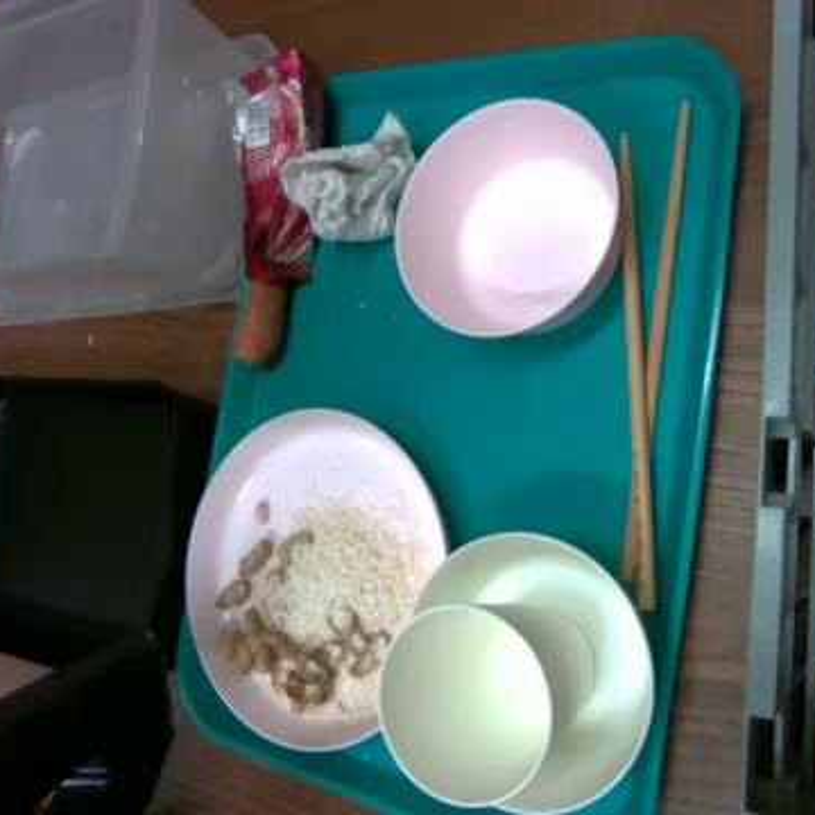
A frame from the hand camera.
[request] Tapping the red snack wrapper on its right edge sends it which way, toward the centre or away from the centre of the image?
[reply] away from the centre
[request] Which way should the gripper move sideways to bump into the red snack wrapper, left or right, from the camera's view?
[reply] left
